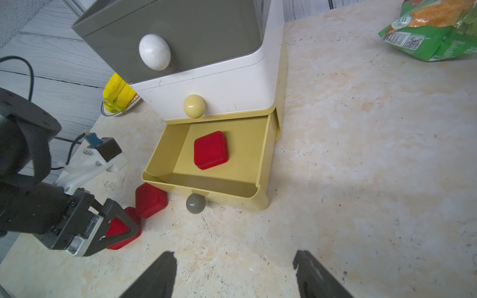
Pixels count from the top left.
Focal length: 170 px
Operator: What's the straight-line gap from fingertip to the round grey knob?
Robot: about 0.150 m
